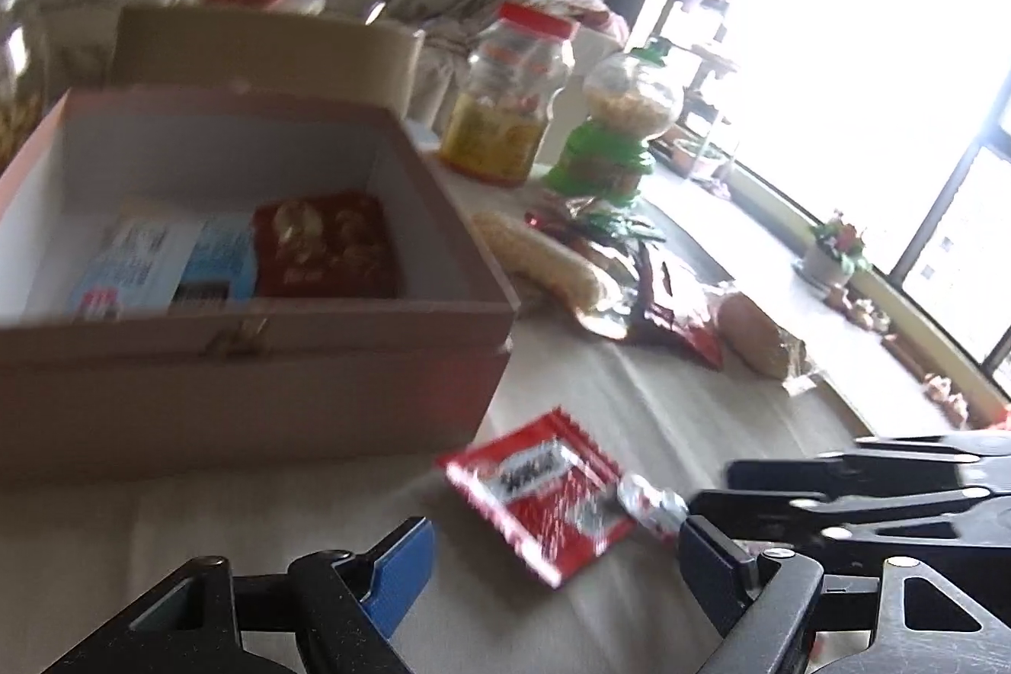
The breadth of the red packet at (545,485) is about 5.9 cm.
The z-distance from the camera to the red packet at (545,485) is 21.3 cm.
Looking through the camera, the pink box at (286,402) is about 16.1 cm away.
